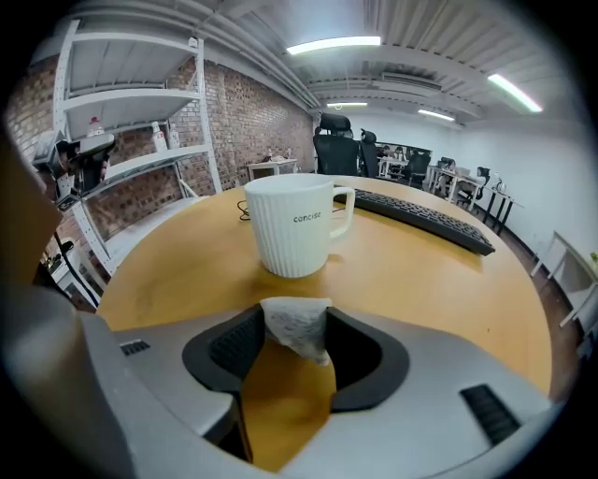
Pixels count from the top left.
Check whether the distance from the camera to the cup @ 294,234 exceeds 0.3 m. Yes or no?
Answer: no
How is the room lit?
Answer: Bright, long white light fixtures on the ceiling light the room.
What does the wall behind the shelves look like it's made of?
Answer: It looks like it's made of brick.
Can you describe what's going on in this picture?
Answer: A gripper holds a small, whitish, crumpled-looking item above a light wooden table, with a white ribbed mug and a black keyboard nearby. Behind the table is a workspace with office chairs, desks and white metal shelving.
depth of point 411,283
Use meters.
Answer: 0.133
